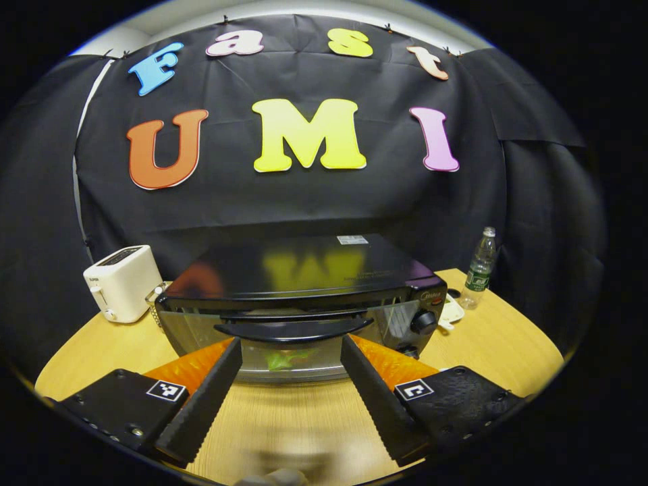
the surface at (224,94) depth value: 17.6 in
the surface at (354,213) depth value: 24.0 in
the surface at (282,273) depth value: 9.0 in
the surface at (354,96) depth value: 20.9 in
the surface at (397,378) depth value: 3.2 in
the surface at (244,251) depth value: 12.1 in
